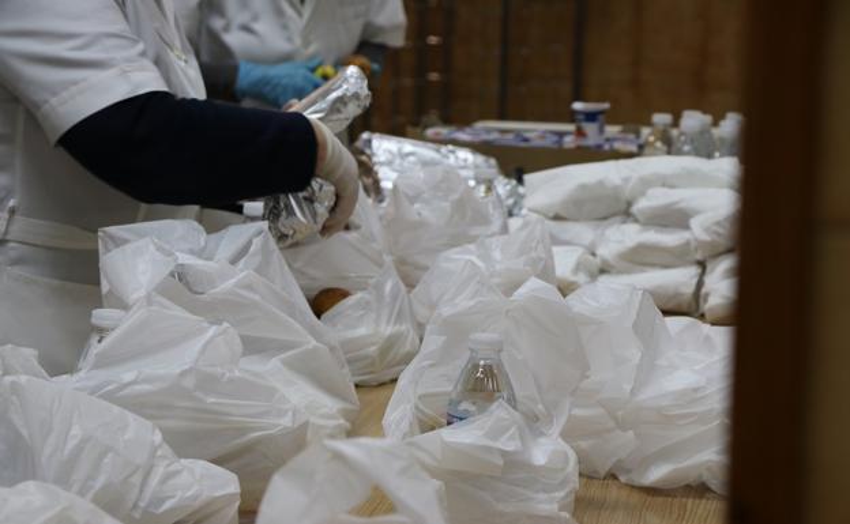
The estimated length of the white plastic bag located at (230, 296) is 34 cm.
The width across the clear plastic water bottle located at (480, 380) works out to 6 cm.
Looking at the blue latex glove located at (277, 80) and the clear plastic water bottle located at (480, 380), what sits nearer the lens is the clear plastic water bottle.
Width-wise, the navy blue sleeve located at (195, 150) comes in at 12 cm.
